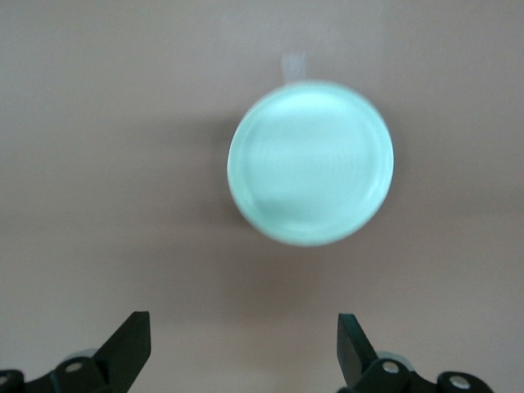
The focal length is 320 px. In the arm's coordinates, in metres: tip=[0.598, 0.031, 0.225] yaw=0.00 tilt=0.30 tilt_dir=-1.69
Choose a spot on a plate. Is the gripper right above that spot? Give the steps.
Plate: pixel (309, 160)
Where the gripper would land: (262, 179)
Offset right in the image ~ 0.055 m
Offset up in the image ~ 0.023 m
Image right, in the arm's axes = (cos(yaw), sin(yaw)) = (cos(0.00), sin(0.00)) = (1.000, 0.000)
Image up, in the arm's axes = (-sin(yaw), cos(yaw)) = (0.000, 1.000)
Move = offset right * image right + offset up * image up = 0.055 * (1.000, 0.000) + 0.023 * (0.000, 1.000) = (0.055, 0.023) m
Target = tip + move = (0.598, 0.031) + (0.055, 0.023) = (0.653, 0.054) m
Distance to move = sqrt(0.055**2 + 0.023**2) = 0.060 m
Lined up (within 0.02 m)? 0.060 >= 0.02, so no
